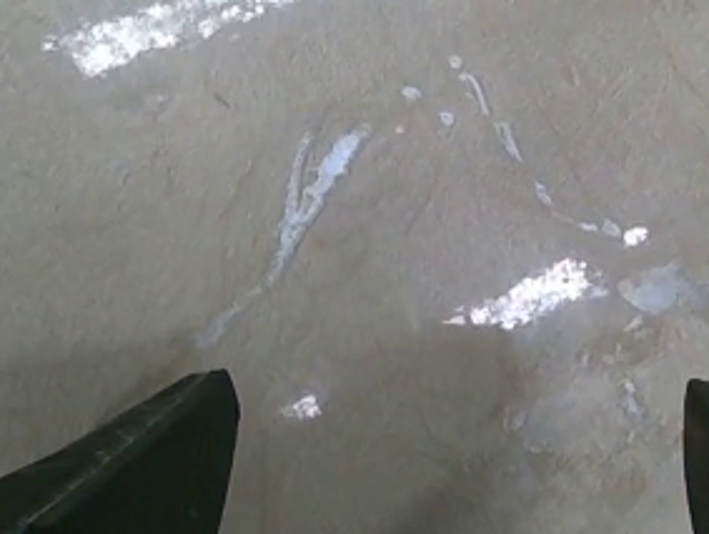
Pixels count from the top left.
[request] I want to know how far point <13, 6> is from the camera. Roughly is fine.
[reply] 16 cm.
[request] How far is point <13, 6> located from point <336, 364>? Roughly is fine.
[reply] 8 cm.
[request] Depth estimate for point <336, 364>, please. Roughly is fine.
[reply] 17 cm.
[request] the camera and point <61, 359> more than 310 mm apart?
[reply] No.
